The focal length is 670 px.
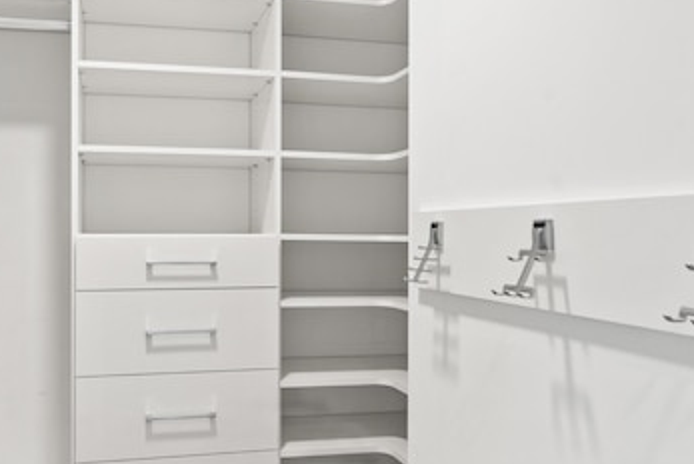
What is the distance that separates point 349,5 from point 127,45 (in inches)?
31.0

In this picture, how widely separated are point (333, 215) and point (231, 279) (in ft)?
2.14

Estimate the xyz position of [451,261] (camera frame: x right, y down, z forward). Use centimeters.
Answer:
(22, 6, 154)

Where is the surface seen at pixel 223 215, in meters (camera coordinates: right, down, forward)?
(-0.46, -0.06, 2.43)

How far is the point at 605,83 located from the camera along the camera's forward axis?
1.13 metres

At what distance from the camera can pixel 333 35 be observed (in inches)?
100

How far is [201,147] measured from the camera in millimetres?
2422

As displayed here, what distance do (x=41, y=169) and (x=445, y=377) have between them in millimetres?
1540

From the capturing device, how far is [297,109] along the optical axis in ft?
8.31

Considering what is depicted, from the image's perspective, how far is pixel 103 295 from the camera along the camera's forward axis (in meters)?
1.92

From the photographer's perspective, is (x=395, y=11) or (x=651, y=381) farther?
(x=395, y=11)

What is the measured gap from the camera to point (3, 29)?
2158 millimetres

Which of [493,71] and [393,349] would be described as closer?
[493,71]

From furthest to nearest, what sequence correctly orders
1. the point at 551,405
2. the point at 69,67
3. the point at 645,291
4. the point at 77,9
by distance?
the point at 69,67 > the point at 77,9 > the point at 551,405 > the point at 645,291

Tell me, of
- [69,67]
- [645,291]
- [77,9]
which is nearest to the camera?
[645,291]

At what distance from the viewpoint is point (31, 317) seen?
2232mm

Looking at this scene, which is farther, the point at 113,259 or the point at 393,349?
the point at 393,349

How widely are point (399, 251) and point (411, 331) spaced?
0.91 metres

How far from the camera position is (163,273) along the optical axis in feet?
6.49

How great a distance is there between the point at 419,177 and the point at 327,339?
102cm

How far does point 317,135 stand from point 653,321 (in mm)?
1722

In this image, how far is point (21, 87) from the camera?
2.20 metres

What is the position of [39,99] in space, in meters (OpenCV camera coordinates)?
(-1.08, -0.47, 2.23)
